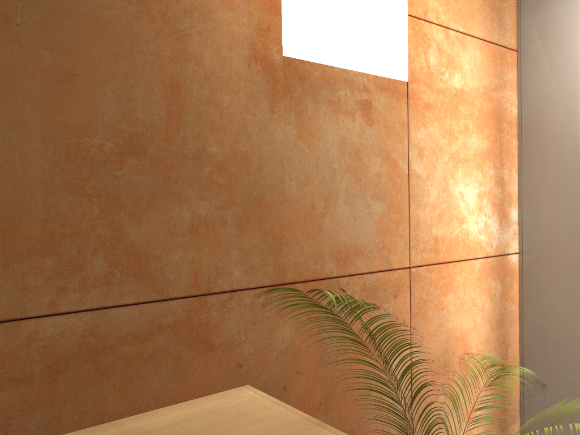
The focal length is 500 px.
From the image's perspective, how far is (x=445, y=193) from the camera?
2.08 meters

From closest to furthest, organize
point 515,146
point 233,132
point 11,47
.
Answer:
1. point 11,47
2. point 233,132
3. point 515,146

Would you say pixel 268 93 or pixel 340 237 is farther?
pixel 340 237

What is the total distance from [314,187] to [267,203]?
0.20 m

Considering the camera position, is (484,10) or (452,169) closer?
(452,169)

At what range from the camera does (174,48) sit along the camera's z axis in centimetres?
135

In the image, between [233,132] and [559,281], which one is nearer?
[233,132]

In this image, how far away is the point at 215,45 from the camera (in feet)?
4.68

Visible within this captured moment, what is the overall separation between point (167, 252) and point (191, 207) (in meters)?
0.14

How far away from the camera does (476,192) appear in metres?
2.21

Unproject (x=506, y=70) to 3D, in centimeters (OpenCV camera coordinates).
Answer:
(102, -69, 236)

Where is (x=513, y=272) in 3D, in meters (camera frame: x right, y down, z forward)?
(1.07, 0.26, 2.40)

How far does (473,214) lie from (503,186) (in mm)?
274

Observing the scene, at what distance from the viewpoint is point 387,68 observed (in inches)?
79.2

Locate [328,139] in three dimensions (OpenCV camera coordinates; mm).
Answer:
(128, -261, 1684)

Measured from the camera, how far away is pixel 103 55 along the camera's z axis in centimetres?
124

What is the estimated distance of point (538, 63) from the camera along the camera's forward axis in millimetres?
2327

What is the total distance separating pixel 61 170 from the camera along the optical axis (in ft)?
3.87

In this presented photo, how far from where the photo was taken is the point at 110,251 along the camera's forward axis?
1249mm

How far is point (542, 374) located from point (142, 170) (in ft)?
6.79

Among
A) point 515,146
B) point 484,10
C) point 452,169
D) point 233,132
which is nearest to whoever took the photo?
point 233,132

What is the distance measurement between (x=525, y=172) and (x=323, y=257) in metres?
1.29

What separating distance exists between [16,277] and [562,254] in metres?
2.17
